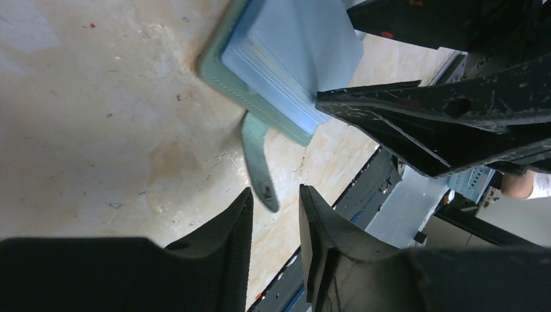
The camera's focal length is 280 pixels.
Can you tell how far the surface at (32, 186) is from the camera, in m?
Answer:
about 0.096 m
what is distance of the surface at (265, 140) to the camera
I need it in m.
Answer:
about 0.176 m
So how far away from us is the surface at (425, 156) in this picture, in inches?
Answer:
about 6.2 in
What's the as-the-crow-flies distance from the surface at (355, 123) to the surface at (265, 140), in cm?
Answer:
about 5.5 cm
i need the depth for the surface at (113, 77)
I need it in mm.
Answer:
about 101 mm
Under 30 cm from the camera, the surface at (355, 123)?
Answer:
yes
